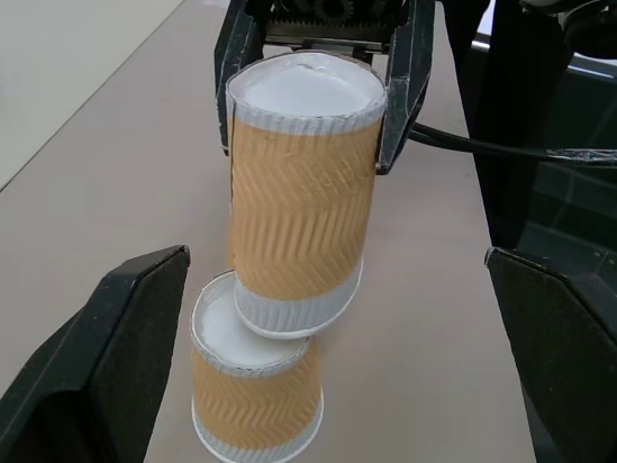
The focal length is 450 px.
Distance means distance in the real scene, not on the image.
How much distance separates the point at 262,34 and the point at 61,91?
35.7 cm

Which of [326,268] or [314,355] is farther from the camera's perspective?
[314,355]

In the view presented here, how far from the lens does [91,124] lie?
0.406 metres

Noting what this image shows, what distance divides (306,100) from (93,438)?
0.102m

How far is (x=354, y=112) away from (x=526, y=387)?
8.0cm

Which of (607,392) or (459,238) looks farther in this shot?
(459,238)

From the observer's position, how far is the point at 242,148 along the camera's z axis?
13.1cm

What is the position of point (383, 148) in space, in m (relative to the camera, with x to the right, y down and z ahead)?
(0.023, -0.026, 0.137)

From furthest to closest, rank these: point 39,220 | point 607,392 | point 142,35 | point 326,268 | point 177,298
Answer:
point 142,35
point 39,220
point 326,268
point 177,298
point 607,392

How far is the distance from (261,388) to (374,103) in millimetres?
108

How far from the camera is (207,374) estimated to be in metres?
0.166

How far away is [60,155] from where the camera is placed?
0.372m

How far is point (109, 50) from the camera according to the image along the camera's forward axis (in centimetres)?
51.2

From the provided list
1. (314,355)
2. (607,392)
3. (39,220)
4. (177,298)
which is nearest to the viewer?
(607,392)

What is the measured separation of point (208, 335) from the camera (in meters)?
0.161

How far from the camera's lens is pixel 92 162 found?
367 mm

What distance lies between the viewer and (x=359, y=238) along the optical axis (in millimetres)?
152

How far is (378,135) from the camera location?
0.135m

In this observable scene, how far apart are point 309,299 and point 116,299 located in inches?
3.52

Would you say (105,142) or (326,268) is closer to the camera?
(326,268)

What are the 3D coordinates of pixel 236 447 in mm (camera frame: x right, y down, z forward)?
(-32, 97, 196)

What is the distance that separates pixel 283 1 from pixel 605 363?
16.5cm

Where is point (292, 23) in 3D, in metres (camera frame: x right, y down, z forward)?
(-0.006, -0.085, 0.181)
